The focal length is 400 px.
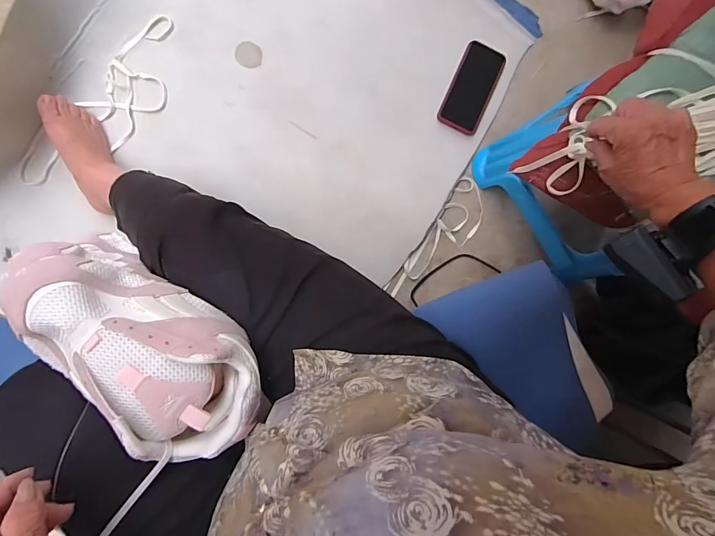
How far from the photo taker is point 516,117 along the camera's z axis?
0.794 m

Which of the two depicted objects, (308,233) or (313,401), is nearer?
(313,401)

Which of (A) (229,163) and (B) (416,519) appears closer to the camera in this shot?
(B) (416,519)

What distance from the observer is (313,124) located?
28.96 inches

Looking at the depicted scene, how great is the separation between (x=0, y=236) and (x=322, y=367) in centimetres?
68.7

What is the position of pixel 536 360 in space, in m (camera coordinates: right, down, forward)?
(0.218, 0.113, 0.497)

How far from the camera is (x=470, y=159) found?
30.71 inches

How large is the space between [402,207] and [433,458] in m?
0.579

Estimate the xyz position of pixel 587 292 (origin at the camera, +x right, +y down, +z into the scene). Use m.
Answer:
(0.440, 0.046, 0.779)

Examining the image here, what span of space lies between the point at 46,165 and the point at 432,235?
2.300ft

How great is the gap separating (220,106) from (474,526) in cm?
72.6

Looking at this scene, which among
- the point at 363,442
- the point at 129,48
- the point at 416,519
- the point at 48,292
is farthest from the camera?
the point at 129,48

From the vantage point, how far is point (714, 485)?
188mm

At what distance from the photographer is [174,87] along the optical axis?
2.313ft

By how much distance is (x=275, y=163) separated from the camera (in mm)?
724

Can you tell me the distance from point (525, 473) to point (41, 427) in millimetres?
434

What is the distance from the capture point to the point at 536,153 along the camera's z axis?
1.815 feet

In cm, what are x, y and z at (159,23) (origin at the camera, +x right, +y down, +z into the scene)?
(-35.0, -43.2, 69.5)

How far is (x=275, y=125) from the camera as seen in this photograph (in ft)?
2.378

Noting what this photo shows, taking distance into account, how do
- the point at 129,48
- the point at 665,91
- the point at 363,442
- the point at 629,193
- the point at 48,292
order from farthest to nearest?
the point at 129,48, the point at 665,91, the point at 629,193, the point at 48,292, the point at 363,442

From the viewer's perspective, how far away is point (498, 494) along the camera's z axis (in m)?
0.204

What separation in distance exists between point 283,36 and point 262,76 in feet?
0.284
